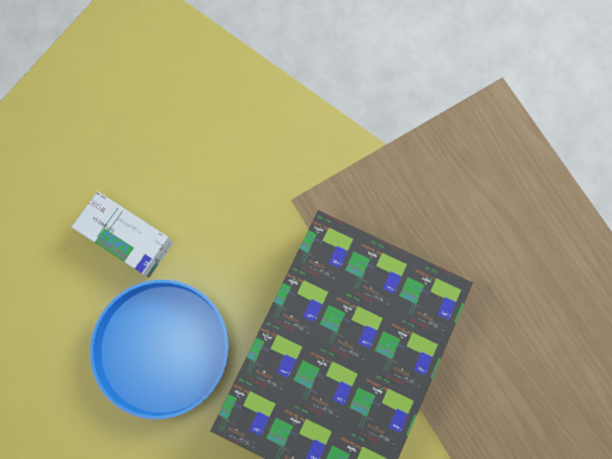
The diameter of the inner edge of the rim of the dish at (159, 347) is 12.6 cm.
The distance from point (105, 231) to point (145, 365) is 13.7 cm.
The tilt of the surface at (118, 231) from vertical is 90°.
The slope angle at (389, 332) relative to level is 0°.
